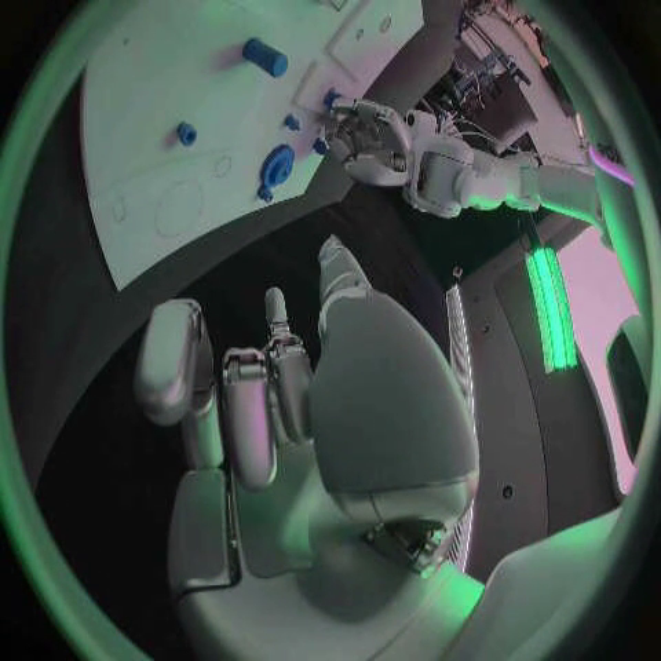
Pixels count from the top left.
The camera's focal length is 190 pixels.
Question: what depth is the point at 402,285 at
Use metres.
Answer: Roughly 1.61 m from the viewpoint.

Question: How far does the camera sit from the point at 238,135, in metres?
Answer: Somewhere near 0.14 m.

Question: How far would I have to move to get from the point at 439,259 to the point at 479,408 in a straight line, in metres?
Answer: 1.79 m

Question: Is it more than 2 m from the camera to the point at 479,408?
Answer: No.

